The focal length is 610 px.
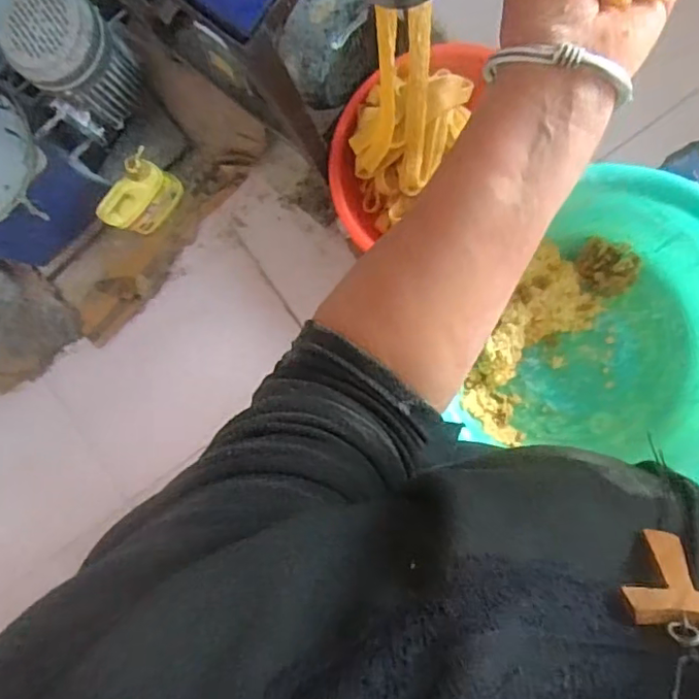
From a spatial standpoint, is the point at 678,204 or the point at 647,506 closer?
the point at 647,506

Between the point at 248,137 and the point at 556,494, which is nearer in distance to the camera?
the point at 556,494

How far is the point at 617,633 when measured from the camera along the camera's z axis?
17.6 centimetres

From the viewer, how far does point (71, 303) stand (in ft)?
4.652

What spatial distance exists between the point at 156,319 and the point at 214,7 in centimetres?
84.8

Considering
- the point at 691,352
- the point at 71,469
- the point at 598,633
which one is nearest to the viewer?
the point at 598,633

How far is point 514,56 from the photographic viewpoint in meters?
0.300

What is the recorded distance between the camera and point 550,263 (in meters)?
0.843

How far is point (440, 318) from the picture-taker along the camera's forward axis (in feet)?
1.034

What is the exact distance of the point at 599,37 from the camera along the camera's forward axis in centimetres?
29.2

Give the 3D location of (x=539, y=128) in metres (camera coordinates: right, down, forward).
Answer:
(0.091, -0.106, 0.299)

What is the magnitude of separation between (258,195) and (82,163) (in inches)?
14.54

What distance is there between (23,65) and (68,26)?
108 mm

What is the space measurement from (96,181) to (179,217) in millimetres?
188

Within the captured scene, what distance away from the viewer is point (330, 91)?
1.108m

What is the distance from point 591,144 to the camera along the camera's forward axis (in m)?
0.310

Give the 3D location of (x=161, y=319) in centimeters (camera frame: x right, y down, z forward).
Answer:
(-44.7, -7.2, 143.1)

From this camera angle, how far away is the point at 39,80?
41.23 inches

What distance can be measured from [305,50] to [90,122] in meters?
0.436

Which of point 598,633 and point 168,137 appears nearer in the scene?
point 598,633

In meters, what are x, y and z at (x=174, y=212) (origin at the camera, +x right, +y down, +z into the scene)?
(-0.399, -0.310, 1.381)

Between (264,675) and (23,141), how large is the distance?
3.749 feet

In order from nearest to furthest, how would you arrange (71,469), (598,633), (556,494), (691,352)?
1. (598,633)
2. (556,494)
3. (691,352)
4. (71,469)
